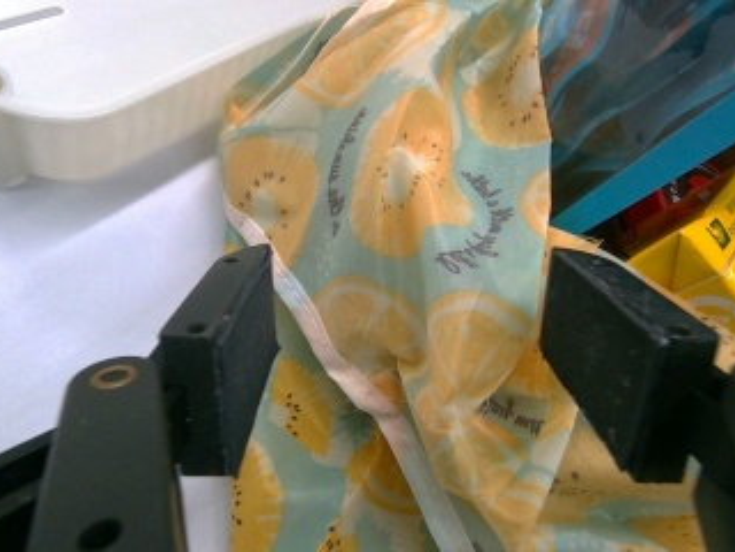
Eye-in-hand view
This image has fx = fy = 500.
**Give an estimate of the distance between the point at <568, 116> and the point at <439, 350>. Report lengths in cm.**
9.3 cm

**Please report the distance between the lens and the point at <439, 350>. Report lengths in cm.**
9.8 cm

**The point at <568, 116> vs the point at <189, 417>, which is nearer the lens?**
The point at <189, 417>

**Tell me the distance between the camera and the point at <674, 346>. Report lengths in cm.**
6.5 cm

